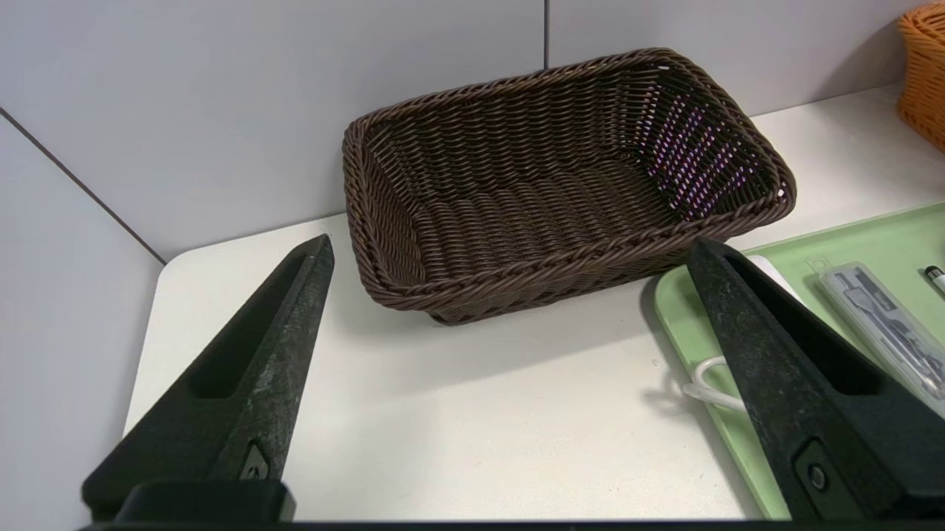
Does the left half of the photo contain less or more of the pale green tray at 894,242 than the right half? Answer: less
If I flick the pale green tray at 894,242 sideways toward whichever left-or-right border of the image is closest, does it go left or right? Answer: right
